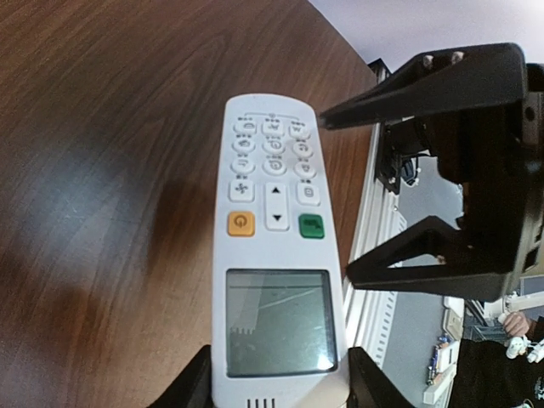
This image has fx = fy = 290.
Prompt: Out of the surface at (440,243) and the surface at (475,68), which is closer in?
A) the surface at (475,68) B) the surface at (440,243)
Response: A) the surface at (475,68)

Prompt: How far does the camera sit from the surface at (187,152)?
A) 239 mm B) 2480 mm C) 1137 mm D) 521 mm
Response: A) 239 mm

Prompt: Compare the surface at (285,161) with the surface at (102,51): which one is closer to the camera?
A) the surface at (102,51) B) the surface at (285,161)
Response: B) the surface at (285,161)

Prompt: Need depth of the surface at (161,327) from the camera.
A) 199 mm B) 110 mm C) 61 mm
Response: A) 199 mm

Prompt: What distance separates the surface at (189,236) from the camera?
A) 140 mm B) 229 mm
Response: B) 229 mm

